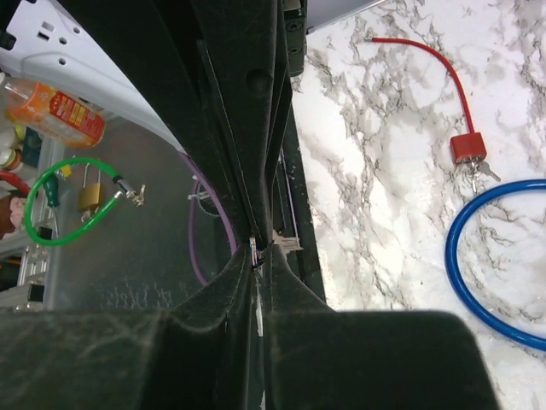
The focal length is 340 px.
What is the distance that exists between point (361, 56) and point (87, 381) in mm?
569

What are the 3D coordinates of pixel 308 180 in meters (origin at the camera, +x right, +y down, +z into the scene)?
(0.048, -0.038, 0.485)

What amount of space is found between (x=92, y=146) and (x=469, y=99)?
695mm

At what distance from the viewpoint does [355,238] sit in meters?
0.43

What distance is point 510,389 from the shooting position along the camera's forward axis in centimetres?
32.2

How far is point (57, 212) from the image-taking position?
68.3cm

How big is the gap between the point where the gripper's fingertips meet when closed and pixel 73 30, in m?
0.30

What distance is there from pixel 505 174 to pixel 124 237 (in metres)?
0.58

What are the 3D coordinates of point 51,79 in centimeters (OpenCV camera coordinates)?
(-20.6, -11.7, 30.5)

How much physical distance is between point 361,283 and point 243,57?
14.31 inches

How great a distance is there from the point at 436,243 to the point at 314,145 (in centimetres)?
21.7

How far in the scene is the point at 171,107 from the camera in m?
0.10

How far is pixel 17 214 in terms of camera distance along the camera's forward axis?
71.0 cm

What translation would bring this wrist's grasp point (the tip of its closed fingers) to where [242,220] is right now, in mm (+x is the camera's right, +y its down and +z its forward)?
(-7, -14, -9)

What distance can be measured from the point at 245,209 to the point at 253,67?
59 millimetres

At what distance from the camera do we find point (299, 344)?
0.03 m

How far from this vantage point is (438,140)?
0.43 metres

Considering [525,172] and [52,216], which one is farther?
[52,216]

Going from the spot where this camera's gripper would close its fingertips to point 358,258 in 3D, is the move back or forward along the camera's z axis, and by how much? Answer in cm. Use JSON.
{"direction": "forward", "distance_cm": 27.2}

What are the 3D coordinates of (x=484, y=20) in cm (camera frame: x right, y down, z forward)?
(28.9, -25.8, 45.9)

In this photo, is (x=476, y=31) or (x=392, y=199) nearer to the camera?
(x=392, y=199)

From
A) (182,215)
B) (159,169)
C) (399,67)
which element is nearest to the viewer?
(399,67)

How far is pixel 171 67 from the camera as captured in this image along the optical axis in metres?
0.09

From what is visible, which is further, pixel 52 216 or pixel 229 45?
pixel 52 216

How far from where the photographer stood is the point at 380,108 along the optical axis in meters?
0.48

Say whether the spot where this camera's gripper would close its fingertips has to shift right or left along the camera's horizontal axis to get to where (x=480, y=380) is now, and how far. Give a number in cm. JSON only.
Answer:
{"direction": "right", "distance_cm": 2.5}

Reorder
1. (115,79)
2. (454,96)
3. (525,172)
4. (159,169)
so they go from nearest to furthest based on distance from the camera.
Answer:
(115,79)
(525,172)
(454,96)
(159,169)
